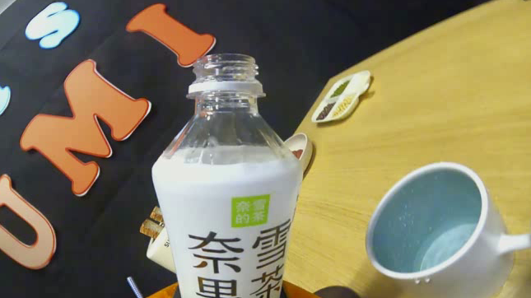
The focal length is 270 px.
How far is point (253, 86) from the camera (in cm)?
9.4
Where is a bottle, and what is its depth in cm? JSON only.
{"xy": [230, 235], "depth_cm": 8.7}
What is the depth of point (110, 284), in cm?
61.1
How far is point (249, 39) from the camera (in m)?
0.707
